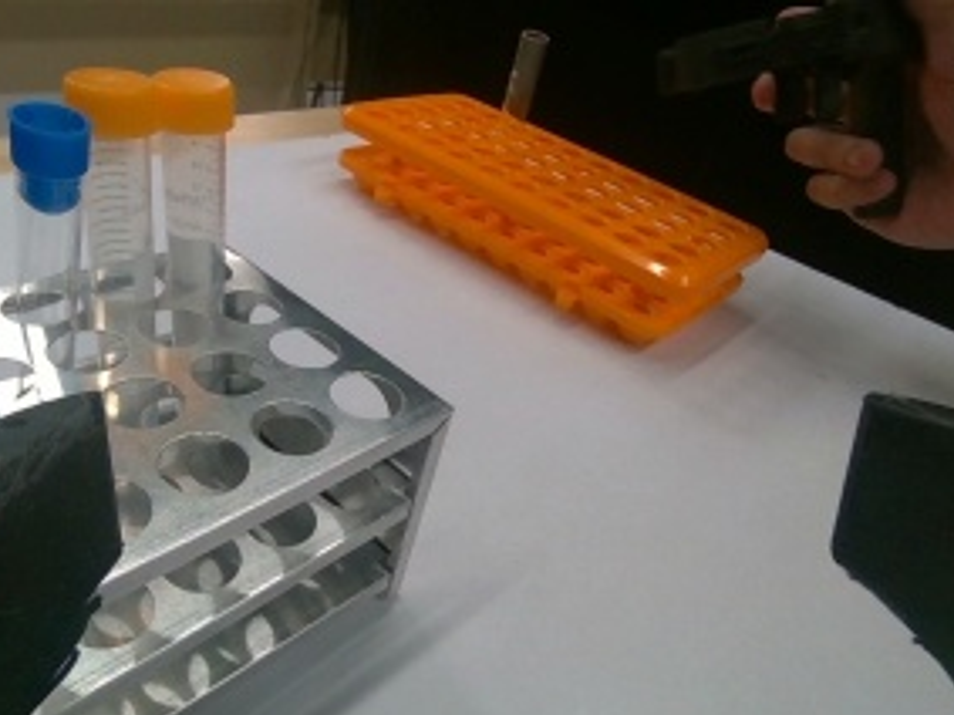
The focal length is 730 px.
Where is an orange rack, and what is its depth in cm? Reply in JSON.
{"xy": [621, 247], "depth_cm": 36.3}
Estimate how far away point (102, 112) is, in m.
0.17
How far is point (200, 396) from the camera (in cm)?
16.9
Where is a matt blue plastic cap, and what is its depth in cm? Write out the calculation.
Position in the image: (48, 126)
Edges: (50, 102), (50, 210)
Span in the image = 210 - 102 = 108 px
Real span ~ 2.3 cm
Depth = focal length * real span / span in the image = 730 * 2.3 / 108 = 15.5 cm
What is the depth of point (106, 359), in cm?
17.3
